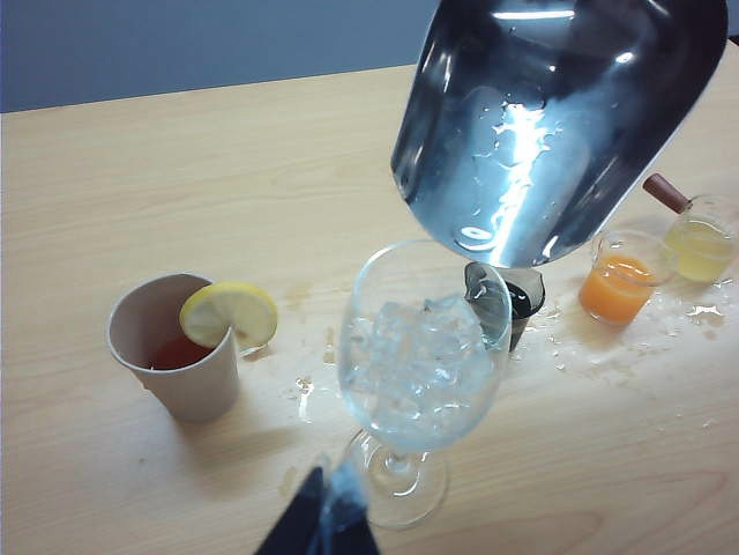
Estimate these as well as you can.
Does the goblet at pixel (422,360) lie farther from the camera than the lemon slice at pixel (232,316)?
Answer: no
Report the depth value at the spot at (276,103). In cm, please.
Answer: about 64.1 cm
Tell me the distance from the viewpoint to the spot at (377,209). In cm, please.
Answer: about 53.2 cm
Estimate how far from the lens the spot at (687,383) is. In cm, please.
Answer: about 42.1 cm
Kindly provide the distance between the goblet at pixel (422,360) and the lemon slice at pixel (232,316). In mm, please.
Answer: about 146 mm
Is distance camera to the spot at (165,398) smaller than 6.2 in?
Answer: no
